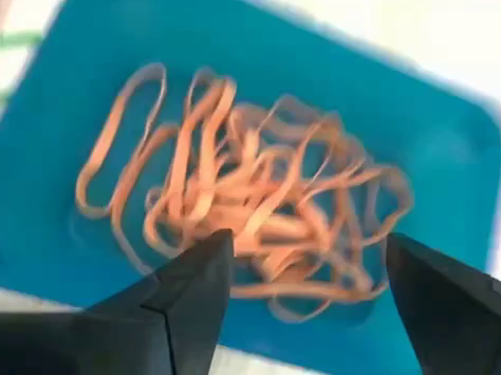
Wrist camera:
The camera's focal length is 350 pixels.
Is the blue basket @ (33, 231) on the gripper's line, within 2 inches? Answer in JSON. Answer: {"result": false}
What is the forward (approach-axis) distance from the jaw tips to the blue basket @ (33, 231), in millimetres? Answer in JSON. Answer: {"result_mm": 38}
